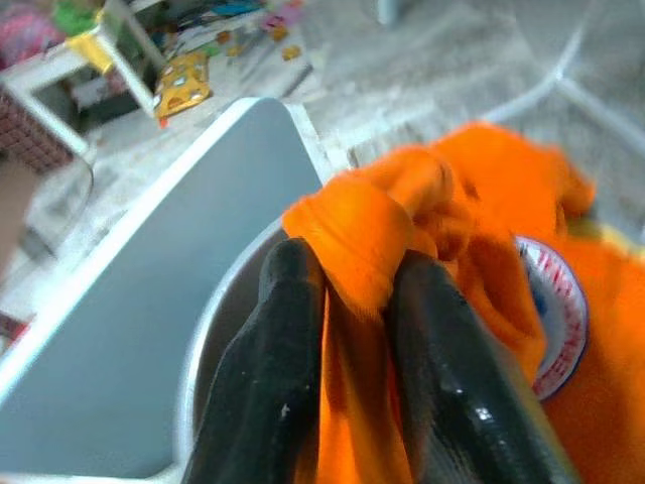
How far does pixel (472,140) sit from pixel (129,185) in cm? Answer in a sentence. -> The estimated distance from pixel (472,140) to pixel (129,185) is 148.2 cm.
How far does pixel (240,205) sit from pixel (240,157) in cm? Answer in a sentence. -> The estimated distance from pixel (240,205) to pixel (240,157) is 4.5 cm.
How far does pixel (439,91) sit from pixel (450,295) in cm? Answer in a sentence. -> The estimated distance from pixel (439,91) to pixel (450,295) is 132.6 cm.
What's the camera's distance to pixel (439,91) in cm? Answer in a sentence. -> Pixel (439,91) lies at roughly 126.1 cm from the camera.
